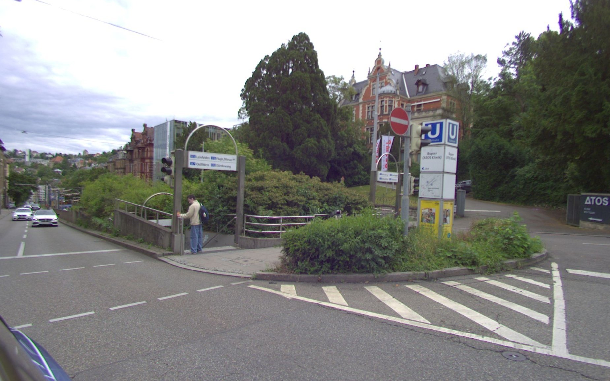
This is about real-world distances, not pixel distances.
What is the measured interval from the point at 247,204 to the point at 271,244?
65.4 inches

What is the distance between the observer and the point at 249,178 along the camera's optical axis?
12.9 metres

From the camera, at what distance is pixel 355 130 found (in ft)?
143

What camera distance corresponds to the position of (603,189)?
21169 millimetres

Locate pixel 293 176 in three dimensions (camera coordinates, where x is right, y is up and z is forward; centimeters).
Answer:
(-49, 55, 1384)

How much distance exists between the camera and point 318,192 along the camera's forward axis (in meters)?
14.0

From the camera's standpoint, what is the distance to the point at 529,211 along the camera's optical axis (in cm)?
2630

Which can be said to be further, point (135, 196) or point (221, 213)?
point (135, 196)

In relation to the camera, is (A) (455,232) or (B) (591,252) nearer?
(A) (455,232)

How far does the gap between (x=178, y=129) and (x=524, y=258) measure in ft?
231

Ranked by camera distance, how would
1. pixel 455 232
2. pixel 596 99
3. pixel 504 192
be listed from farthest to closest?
pixel 504 192, pixel 596 99, pixel 455 232

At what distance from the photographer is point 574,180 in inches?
959

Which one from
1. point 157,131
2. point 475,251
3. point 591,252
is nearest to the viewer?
point 475,251

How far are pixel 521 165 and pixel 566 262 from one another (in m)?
28.2

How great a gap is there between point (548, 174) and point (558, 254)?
24547 mm

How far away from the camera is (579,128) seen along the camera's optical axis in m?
17.2

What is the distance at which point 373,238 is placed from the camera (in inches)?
257

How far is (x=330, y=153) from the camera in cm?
3657

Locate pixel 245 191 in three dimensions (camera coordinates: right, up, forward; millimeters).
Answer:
(-2101, -32, 11637)

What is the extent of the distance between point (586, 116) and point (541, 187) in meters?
13.6

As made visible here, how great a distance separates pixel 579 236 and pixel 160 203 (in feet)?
66.4

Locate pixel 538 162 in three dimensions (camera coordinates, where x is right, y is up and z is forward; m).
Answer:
(24.53, 2.89, 34.92)

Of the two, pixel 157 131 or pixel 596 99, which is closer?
pixel 596 99
